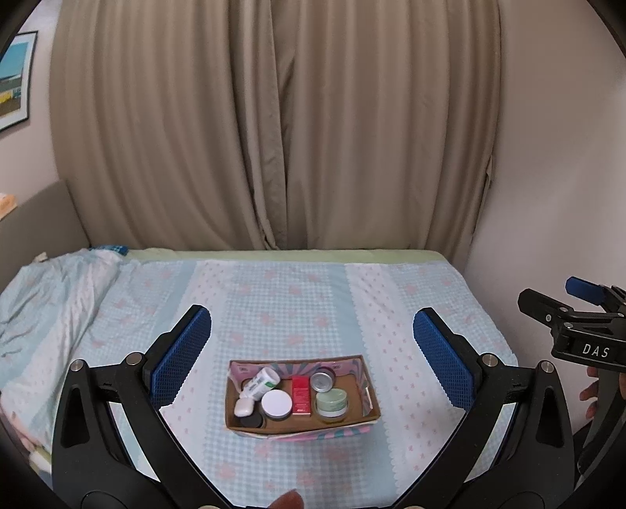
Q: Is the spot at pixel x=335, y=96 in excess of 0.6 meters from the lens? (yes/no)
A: Yes.
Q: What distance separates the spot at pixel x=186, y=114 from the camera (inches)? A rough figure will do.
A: 29 inches.
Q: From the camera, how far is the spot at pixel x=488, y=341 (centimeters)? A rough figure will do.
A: 60 centimeters.
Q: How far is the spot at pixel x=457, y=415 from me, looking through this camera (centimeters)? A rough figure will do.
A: 41 centimeters.
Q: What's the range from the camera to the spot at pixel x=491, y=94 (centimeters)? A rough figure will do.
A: 63 centimeters.
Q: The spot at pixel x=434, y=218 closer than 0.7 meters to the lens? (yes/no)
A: No.
